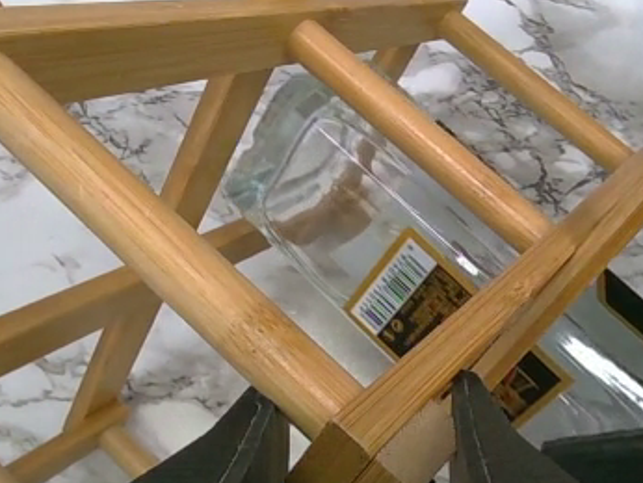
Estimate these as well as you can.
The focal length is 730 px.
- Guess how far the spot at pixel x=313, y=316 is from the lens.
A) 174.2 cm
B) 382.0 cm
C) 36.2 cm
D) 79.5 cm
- C) 36.2 cm
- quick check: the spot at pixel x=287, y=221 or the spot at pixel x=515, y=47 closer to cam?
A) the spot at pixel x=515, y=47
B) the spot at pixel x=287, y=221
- B) the spot at pixel x=287, y=221
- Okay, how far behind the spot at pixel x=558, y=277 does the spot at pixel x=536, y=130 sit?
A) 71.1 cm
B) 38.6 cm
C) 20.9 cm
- C) 20.9 cm
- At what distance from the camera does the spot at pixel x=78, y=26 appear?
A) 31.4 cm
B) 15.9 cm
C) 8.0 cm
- B) 15.9 cm
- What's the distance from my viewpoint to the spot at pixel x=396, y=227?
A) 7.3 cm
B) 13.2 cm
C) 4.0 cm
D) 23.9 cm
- D) 23.9 cm
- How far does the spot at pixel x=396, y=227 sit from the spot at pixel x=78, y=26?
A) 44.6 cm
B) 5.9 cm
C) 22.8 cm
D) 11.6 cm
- D) 11.6 cm
